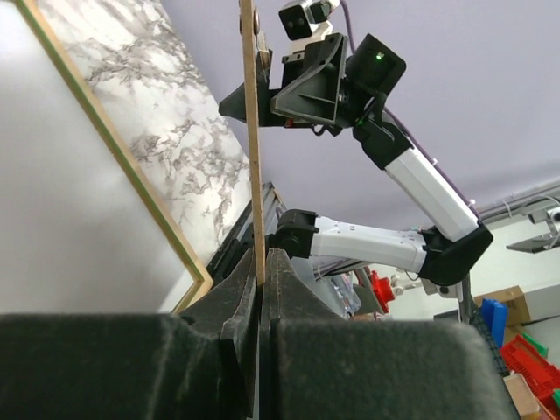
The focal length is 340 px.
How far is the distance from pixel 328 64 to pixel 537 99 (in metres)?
0.613

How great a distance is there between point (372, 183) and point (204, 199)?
0.460 metres

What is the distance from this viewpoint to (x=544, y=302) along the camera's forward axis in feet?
8.599

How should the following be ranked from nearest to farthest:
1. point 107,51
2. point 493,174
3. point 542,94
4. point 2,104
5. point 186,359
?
point 186,359 < point 2,104 < point 107,51 < point 542,94 < point 493,174

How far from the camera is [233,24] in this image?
0.757 metres

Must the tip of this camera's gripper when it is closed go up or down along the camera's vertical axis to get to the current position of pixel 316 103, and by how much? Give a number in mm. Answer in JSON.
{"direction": "up", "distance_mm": 142}

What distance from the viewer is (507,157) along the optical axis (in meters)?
0.788

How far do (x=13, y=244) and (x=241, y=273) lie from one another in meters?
0.295

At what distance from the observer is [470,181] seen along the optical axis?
82.4 cm

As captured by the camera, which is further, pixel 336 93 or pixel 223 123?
pixel 223 123

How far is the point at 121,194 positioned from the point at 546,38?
84.0 centimetres

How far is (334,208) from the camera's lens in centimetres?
92.8

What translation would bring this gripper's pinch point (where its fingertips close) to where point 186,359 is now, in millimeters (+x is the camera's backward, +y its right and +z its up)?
(114, -4, 4)

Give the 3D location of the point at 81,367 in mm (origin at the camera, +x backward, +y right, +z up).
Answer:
(-31, -18, -14)

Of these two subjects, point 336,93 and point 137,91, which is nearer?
point 336,93

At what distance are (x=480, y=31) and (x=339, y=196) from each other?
46.5cm

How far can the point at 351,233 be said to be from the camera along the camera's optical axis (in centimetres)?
58.7

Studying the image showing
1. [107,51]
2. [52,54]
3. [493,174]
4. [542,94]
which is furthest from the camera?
[493,174]

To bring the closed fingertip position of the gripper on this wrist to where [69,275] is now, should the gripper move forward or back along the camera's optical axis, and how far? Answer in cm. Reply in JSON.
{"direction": "forward", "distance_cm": 18.6}

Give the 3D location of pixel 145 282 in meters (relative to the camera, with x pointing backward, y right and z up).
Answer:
(-0.420, -0.168, -0.084)

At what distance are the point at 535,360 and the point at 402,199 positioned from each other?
87.28 inches

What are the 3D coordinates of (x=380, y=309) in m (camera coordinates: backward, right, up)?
(-1.529, 0.438, -0.425)

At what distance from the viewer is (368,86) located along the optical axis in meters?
0.458

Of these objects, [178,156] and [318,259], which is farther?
[318,259]

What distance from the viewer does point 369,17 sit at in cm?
71.0

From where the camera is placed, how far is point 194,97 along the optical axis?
0.721m

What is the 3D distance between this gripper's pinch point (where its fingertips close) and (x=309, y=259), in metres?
0.847
